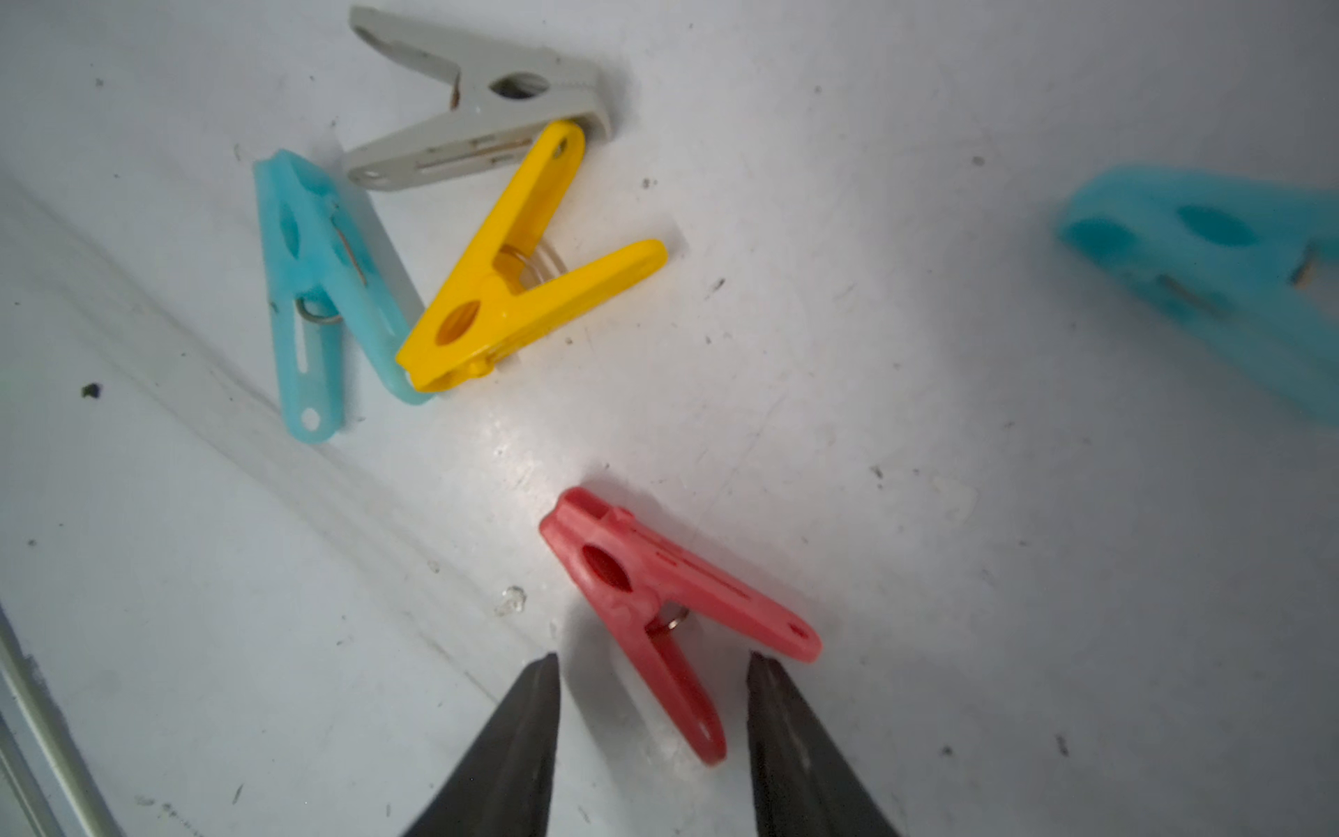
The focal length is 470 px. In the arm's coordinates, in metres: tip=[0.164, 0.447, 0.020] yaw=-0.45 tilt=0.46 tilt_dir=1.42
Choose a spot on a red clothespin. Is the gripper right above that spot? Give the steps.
Red clothespin: pixel (630, 570)
Spot straight below the gripper: (658, 686)
Error right in the picture ≈ -0.006 m
Error up in the picture ≈ 0.023 m
Picture right, in the arm's axes = (cos(yaw), sin(yaw)) = (cos(-0.45), sin(-0.45)) = (0.900, -0.435)
Picture up, in the arm's axes = (-sin(yaw), cos(yaw)) = (0.435, 0.900)
Move = error right × picture right + error up × picture up = -0.006 × (0.900, -0.435) + 0.023 × (0.435, 0.900) = (0.005, 0.023) m
Goal = tip + move = (0.164, 0.447) + (0.005, 0.023) = (0.169, 0.470) m
Length of the move = √(0.005² + 0.023²) = 0.024 m
Lined up (within 0.02 m)? 0.024 ≥ 0.02, so no
